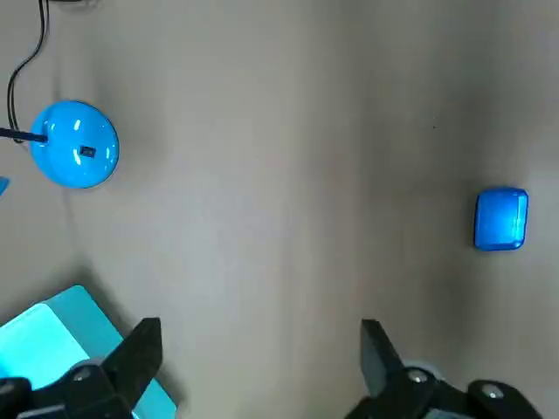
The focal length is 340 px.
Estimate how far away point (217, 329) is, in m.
0.622
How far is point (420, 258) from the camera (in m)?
0.603
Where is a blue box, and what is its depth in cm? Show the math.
Location: (501, 209)
Edge pixels: (501, 188), (501, 250)
Size in the image = 250 - 188 = 62 px
Actual size: about 10.4 cm
Depth = focal length * actual size / size in the image = 340 * 10.4 / 62 = 57.0 cm
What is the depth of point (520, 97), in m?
0.556
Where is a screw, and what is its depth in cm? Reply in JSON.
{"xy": [490, 390], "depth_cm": 8.9}
